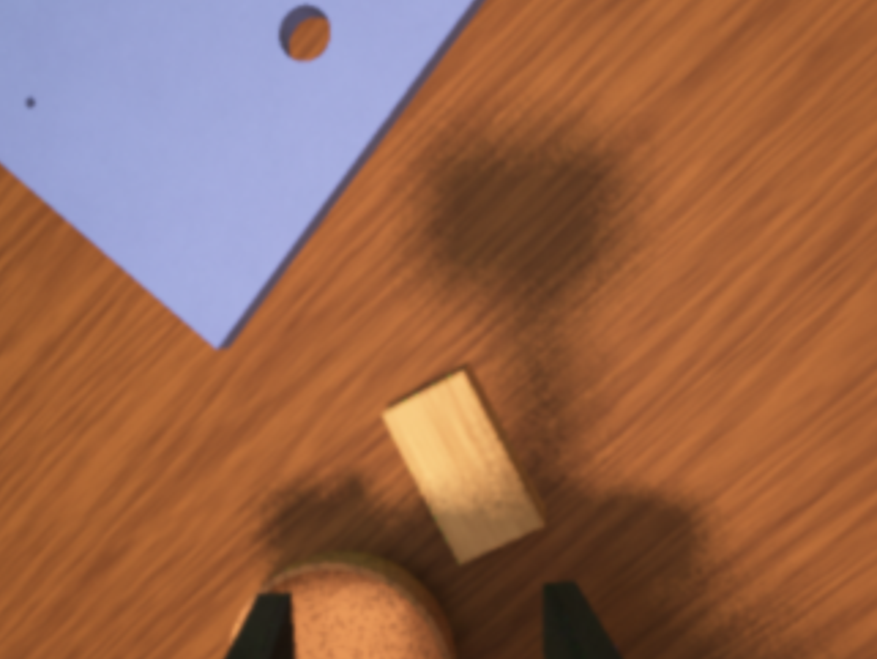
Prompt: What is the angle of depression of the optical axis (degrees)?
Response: 81°

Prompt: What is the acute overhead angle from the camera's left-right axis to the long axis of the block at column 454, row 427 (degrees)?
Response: 62°

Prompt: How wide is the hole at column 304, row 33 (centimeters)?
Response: 2 cm

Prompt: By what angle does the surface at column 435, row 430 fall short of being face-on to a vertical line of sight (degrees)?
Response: 0°

